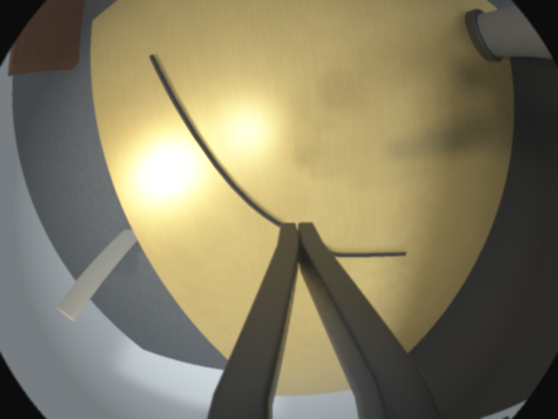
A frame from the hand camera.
Input: the camera and the surface at (198,264) less than 220 millimetres apart? Answer in JSON.
Output: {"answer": false}
Input: Which of the surface at (445,241) and the surface at (272,123) is the camera farther from? Answer in JSON.
Output: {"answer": "surface at (445,241)"}
Input: I want to know how far the surface at (226,97) is from the camera. Report lengths in millimeters. Answer in JSON.
Output: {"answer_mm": 175}
Input: From the camera, how far is the surface at (213,126)? Report lengths in millimeters. Answer in JSON.
Output: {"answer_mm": 190}
